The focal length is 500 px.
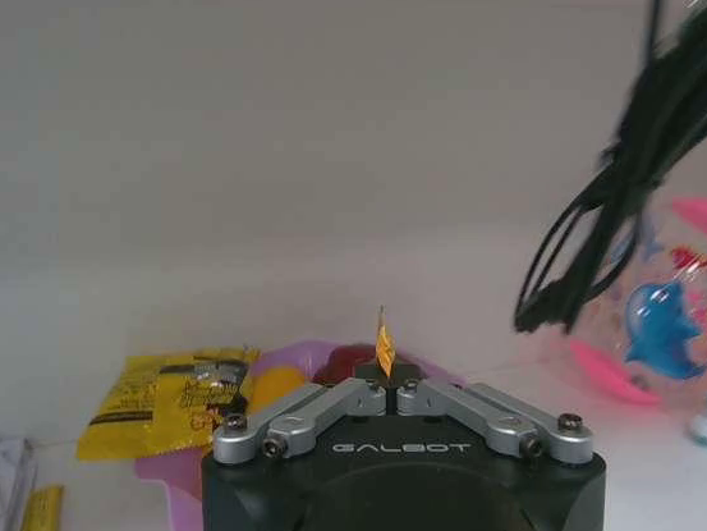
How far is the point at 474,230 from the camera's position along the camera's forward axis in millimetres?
438

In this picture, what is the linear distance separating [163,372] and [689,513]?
1.131 feet

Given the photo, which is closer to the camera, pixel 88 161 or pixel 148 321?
pixel 88 161

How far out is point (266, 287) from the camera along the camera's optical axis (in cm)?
39.6

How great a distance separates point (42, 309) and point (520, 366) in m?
0.415

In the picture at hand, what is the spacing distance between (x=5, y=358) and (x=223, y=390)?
172mm

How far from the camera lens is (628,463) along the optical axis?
35.9cm

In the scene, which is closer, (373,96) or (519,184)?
(373,96)

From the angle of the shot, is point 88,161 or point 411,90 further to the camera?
point 411,90

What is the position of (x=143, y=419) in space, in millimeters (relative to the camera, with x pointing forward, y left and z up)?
(292, 122, -89)

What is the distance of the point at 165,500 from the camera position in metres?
0.325

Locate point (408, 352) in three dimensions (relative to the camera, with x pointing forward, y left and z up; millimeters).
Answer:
(453, -50, -79)

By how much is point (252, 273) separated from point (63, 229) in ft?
0.435

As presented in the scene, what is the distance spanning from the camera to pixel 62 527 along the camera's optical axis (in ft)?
0.999

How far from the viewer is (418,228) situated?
0.420 meters

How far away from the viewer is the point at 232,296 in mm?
389

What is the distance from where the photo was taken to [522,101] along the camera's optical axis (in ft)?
1.362
